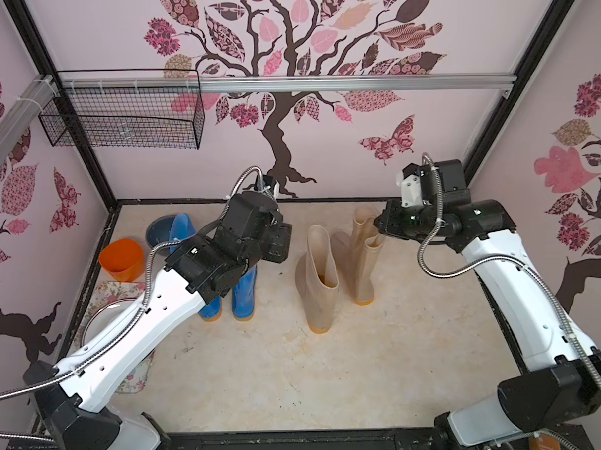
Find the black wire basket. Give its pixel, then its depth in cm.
(151, 118), 81.6 cm
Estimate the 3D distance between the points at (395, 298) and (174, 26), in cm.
89.0
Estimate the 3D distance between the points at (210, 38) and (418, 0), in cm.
48.5
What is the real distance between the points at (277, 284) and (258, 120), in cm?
48.3
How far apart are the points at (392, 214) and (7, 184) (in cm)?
80.8
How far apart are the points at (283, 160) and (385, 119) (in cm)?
32.9
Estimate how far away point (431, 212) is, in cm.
60.8
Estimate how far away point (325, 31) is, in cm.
86.3
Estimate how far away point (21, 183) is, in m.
0.825
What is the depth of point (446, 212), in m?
0.546
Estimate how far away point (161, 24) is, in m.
0.839
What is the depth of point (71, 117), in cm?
96.8
